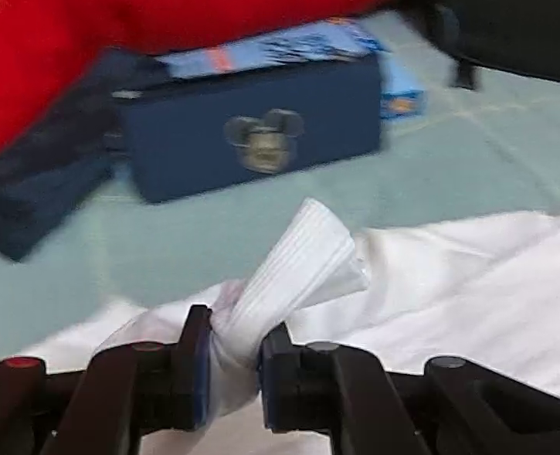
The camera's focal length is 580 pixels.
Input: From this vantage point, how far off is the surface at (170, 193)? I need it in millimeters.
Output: 408 mm
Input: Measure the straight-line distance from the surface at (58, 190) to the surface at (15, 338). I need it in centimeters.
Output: 11.6 cm
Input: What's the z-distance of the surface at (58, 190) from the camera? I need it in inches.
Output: 15.3 in
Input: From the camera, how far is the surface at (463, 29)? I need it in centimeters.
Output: 53.2 cm
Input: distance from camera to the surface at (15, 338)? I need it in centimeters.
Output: 32.3 cm
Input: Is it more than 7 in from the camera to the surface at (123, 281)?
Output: yes
